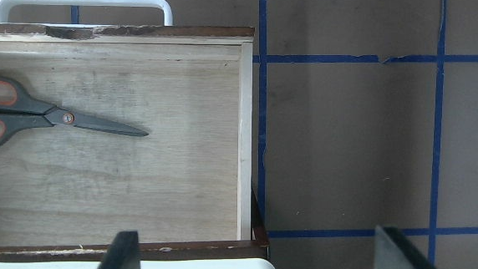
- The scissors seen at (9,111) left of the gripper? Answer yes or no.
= Yes
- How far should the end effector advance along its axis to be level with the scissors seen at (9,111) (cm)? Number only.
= 22.7
